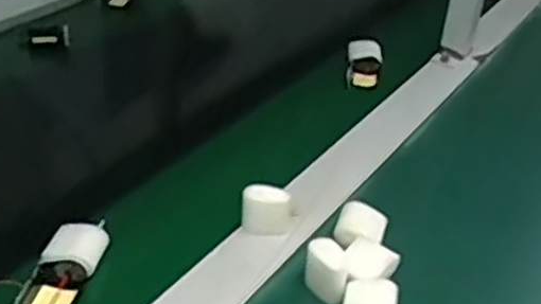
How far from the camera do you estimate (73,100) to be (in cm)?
131.2

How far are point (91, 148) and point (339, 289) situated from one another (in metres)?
0.90

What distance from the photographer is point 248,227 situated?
0.60 metres

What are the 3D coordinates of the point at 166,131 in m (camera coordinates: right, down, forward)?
(-0.186, -0.036, 1.367)

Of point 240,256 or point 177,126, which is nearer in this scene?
point 240,256

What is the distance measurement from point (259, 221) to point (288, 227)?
0.03m

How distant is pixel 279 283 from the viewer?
20.94 inches

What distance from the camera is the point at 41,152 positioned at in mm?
1379

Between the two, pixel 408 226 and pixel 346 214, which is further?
pixel 408 226

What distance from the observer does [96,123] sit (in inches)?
52.51

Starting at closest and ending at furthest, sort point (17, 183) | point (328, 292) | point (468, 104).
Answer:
point (328, 292) < point (468, 104) < point (17, 183)

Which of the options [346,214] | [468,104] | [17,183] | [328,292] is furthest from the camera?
[17,183]

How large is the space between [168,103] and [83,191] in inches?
9.15

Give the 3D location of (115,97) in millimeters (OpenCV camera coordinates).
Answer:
(-264, -92, 1311)

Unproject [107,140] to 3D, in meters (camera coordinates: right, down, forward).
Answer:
(-0.284, -0.020, 1.349)

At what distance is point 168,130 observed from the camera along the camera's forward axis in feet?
4.49

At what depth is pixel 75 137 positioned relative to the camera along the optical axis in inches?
52.91

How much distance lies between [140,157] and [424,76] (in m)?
0.63

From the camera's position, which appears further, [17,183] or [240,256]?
[17,183]

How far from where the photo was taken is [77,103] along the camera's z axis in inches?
51.67

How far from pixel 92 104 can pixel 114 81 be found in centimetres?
5.8

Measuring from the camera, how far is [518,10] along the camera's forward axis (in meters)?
1.27

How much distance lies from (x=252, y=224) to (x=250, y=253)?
2.3cm
